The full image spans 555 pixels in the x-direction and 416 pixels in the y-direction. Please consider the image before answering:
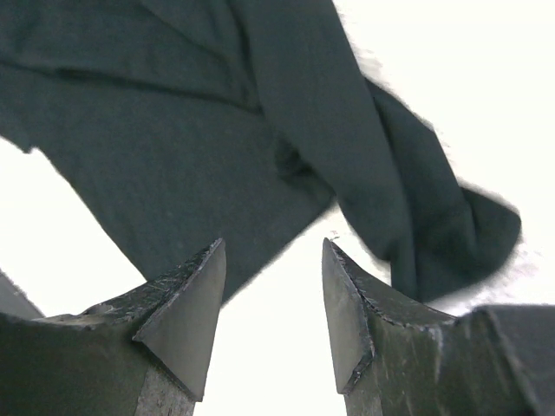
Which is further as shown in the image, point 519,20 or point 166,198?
point 166,198

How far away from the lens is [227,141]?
0.891 feet

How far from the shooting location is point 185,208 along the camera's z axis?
0.941 ft

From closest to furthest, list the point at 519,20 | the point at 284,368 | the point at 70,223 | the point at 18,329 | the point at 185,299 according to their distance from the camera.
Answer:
the point at 18,329 → the point at 185,299 → the point at 519,20 → the point at 284,368 → the point at 70,223

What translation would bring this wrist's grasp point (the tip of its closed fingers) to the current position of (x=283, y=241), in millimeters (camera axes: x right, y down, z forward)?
(4, 9, 121)

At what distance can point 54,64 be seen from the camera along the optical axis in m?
0.299

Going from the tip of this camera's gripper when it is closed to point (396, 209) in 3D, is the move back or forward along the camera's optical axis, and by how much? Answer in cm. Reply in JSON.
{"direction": "forward", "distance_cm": 8.2}

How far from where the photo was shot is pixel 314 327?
0.271 m

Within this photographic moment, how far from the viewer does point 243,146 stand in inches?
10.59

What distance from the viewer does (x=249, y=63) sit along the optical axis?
0.818 feet

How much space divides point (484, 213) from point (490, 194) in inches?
0.55

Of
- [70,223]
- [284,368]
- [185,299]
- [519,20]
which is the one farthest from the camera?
[70,223]

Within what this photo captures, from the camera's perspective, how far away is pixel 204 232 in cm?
28.5

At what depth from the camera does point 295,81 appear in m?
0.236

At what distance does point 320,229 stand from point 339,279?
0.535ft

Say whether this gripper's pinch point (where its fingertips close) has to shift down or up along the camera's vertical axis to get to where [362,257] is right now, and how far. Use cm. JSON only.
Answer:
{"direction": "down", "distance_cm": 2.1}

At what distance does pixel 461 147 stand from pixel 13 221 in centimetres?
41.0

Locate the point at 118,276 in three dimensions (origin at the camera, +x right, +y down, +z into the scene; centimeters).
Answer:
(-15.3, 6.5, 31.2)

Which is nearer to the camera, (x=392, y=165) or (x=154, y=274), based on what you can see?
(x=392, y=165)

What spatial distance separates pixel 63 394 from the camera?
0.157 ft

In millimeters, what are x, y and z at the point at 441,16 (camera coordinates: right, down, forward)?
(108, -130, 231)

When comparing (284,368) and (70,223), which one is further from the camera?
(70,223)

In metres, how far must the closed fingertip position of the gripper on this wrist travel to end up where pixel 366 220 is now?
0.111

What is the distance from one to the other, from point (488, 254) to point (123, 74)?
1.025 feet

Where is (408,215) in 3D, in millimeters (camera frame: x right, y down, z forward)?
(85, 6, 233)

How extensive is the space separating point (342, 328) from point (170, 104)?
243 millimetres

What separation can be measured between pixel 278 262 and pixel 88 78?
0.230 metres
